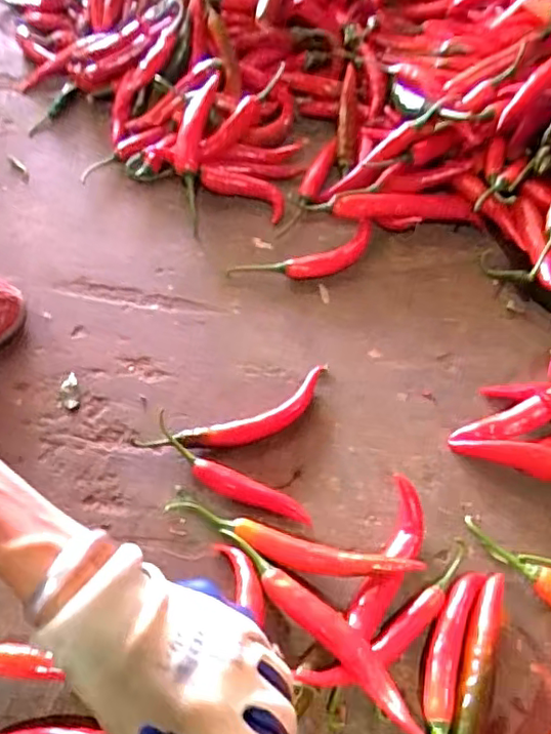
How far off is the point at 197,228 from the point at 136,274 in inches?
3.34

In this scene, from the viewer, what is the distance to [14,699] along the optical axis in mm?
380

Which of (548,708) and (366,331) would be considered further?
(366,331)

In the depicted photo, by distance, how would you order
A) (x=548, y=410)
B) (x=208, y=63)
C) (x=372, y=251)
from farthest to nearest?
(x=208, y=63)
(x=372, y=251)
(x=548, y=410)

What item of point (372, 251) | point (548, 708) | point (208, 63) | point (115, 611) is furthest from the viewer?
point (208, 63)

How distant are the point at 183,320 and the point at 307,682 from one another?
31.5cm

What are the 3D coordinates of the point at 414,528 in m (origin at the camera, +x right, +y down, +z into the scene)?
(0.096, 0.113, 0.428)

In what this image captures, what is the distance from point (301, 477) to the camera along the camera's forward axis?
0.463 meters

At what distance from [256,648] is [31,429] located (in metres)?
0.277

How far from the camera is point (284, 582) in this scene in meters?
0.392

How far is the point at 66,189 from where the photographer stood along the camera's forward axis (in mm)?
658

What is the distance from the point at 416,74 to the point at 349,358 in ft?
1.001

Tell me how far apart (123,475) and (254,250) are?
0.254m

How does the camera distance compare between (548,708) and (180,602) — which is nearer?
(180,602)

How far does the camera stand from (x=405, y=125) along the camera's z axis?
596mm

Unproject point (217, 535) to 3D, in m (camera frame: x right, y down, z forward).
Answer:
(-0.041, 0.119, 0.431)

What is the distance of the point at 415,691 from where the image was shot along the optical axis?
1.269 feet

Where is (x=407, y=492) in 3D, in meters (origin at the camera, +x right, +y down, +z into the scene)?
(0.091, 0.088, 0.429)

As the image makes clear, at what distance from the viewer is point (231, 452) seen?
1.534 feet

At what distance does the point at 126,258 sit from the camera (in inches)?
23.64

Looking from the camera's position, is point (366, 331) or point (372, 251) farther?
point (372, 251)

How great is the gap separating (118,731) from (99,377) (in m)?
0.298

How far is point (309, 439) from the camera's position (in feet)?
1.572
